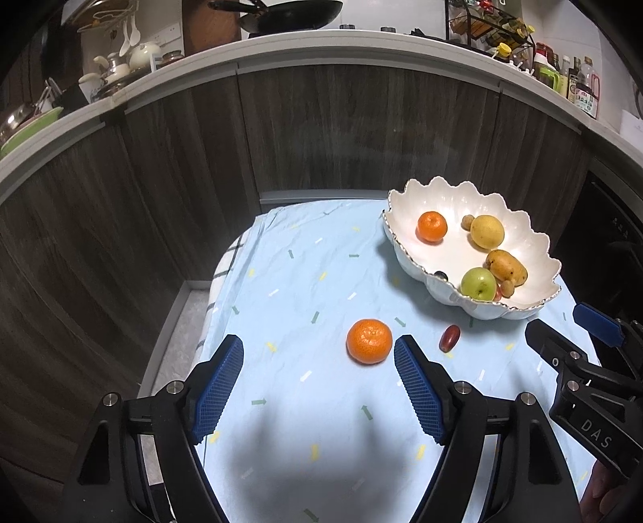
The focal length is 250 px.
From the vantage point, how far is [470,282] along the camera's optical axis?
24.9 cm

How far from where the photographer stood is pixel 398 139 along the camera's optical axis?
18.63 inches

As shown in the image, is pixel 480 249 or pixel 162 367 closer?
pixel 480 249

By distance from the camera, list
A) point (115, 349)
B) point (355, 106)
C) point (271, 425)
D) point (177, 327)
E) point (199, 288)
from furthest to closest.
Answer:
point (199, 288) > point (177, 327) > point (115, 349) > point (355, 106) > point (271, 425)

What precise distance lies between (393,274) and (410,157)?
0.345 meters

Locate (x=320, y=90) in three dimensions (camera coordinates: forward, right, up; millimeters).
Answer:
(406, 4, 375)

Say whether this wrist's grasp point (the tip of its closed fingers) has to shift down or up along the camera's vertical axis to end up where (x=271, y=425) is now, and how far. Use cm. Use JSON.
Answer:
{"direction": "down", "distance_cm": 10.4}

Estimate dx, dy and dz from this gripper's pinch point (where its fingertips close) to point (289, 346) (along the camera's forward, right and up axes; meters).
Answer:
(0.121, -0.030, -0.042)

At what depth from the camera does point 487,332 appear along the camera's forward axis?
0.245 m

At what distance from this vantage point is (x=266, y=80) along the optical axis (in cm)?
38.9

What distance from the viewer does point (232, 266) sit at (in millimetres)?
338

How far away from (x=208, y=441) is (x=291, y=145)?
554 mm

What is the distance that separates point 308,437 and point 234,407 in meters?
0.076

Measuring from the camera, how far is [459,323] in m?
0.260

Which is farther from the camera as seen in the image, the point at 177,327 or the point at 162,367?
the point at 177,327

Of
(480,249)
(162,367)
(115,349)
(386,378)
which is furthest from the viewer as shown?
(162,367)

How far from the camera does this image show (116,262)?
508 millimetres

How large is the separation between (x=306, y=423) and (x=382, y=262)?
0.752 ft

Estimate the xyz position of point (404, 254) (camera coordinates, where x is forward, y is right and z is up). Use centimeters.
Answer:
(25.1, 9.1, 2.1)

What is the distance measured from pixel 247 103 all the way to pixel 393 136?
32.8 centimetres

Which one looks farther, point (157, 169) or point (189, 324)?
point (189, 324)

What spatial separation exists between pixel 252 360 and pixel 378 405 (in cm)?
13.3

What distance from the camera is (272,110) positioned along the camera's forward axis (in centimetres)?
44.1

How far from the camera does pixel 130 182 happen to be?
525mm

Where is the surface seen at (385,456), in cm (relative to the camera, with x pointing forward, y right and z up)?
(16.8, 5.9, -16.1)

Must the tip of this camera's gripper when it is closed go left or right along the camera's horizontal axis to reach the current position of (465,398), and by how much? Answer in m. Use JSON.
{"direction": "right", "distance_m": 0.050}

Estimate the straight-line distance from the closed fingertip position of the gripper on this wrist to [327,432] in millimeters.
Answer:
122
